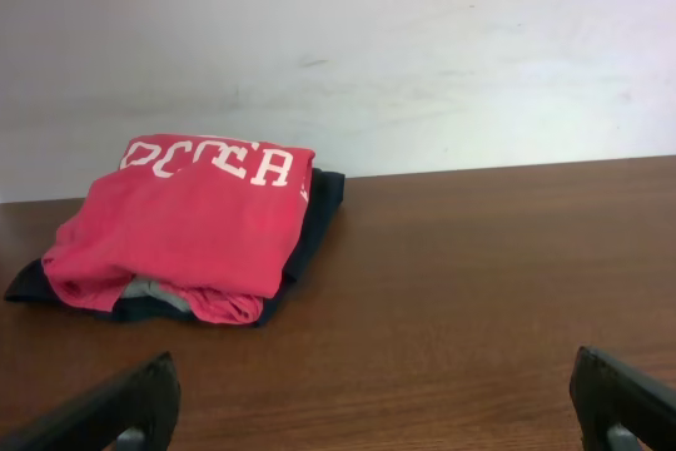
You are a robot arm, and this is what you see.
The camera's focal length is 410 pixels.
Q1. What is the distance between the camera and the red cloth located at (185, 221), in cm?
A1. about 34.9 cm

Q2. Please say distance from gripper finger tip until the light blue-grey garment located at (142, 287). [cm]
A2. about 31.6 cm

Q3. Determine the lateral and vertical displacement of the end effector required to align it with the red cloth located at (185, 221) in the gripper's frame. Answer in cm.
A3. 16.5 cm left, then 7.8 cm down

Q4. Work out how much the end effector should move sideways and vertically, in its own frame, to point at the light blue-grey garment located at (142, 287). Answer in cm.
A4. 19.8 cm left, then 12.5 cm down

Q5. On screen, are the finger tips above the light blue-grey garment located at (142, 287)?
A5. no

